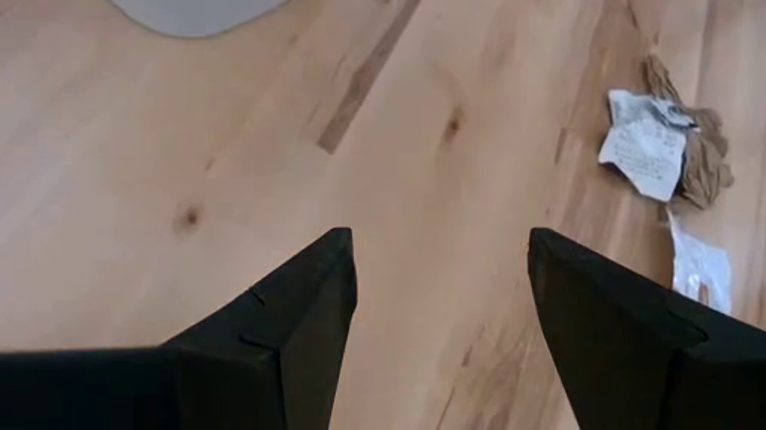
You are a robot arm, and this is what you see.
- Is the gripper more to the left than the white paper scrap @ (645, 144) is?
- Yep.
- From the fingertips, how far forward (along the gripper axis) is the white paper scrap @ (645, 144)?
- 20.2 centimetres.
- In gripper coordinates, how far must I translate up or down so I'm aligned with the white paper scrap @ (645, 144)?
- 3.9 centimetres down.
